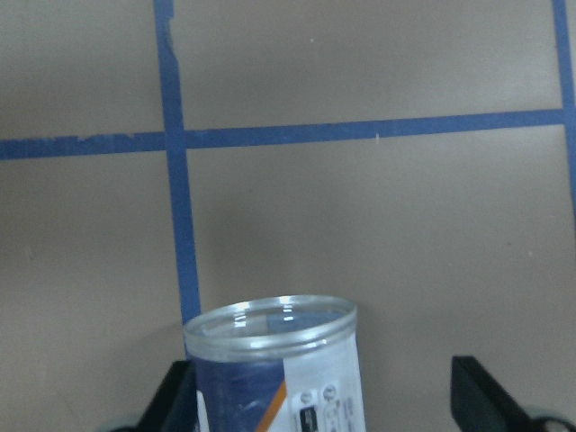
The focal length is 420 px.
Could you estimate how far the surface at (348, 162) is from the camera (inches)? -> Close to 9.2 inches.
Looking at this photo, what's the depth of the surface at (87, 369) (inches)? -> 8.1 inches from the camera.
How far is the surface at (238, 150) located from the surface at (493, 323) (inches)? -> Roughly 7.1 inches in a straight line.
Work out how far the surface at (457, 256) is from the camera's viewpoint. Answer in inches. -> Roughly 9.6 inches from the viewpoint.
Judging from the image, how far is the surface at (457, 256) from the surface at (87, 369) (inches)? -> Best guess: 8.2 inches.
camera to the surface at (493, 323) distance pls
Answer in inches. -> Maybe 9.8 inches.
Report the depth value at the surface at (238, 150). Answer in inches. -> Roughly 8.7 inches.
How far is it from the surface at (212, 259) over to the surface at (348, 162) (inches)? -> The distance is about 3.6 inches.
